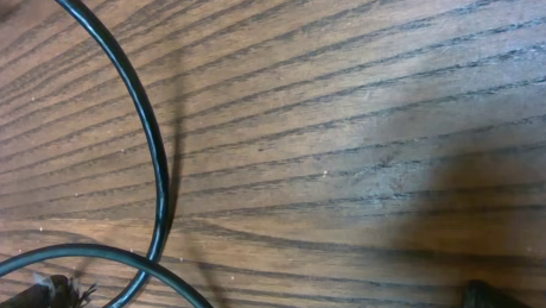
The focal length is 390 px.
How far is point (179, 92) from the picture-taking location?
13.7 cm

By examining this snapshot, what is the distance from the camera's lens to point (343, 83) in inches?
4.38

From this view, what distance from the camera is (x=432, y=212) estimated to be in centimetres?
10.1

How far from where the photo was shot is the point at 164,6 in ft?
0.460

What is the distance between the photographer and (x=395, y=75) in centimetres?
10.5

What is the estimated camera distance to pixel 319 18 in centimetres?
11.4

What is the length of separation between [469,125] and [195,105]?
0.086m

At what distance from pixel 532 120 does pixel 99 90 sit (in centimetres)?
14.8

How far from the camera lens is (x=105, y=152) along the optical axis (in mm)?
154

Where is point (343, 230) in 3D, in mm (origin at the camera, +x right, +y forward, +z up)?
(21, 112, -22)

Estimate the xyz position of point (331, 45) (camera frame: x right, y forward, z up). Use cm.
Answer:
(1.7, 11.3, 3.2)

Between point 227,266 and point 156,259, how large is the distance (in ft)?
0.094

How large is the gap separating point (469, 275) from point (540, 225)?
21 millimetres

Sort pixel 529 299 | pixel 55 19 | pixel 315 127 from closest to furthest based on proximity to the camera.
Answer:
pixel 529 299 → pixel 315 127 → pixel 55 19

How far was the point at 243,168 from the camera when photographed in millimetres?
126

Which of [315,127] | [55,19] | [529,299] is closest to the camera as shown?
[529,299]

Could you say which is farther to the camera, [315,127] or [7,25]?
[7,25]

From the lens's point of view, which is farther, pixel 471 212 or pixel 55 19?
pixel 55 19

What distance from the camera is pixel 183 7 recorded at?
0.447ft

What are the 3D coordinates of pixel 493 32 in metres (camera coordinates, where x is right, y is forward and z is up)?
(0.055, 0.095, 0.030)

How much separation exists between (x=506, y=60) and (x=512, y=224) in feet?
0.132

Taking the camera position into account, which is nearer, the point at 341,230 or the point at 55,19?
the point at 341,230

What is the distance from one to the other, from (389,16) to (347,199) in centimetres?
5.2
